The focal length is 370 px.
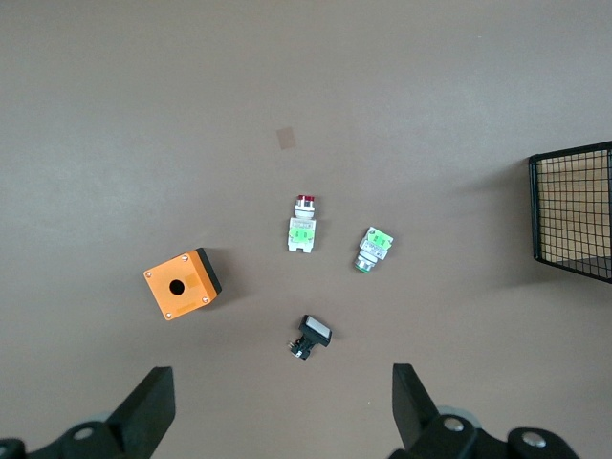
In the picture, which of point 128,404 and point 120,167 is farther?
point 120,167

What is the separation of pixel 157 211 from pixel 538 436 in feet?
1.84

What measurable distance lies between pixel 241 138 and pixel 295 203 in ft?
0.41

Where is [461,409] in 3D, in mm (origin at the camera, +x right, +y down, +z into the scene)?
(245, 283, 591)

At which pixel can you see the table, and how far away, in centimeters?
(282, 411), 60.0 centimeters

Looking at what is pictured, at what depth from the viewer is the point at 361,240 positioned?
1.838 feet

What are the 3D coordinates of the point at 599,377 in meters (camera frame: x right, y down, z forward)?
(0.456, 0.226, 0.578)

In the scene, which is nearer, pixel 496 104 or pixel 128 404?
pixel 128 404

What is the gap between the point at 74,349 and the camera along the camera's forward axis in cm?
59.7

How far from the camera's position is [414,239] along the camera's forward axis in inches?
22.07

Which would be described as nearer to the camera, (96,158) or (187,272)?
(187,272)

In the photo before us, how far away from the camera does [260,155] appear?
551mm

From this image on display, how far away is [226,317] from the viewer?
0.58 metres

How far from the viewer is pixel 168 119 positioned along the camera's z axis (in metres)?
0.55

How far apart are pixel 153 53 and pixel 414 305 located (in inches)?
21.37

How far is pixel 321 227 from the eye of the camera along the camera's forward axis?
0.56 m

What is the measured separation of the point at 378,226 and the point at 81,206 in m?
0.46

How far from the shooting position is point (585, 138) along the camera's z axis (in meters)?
0.54
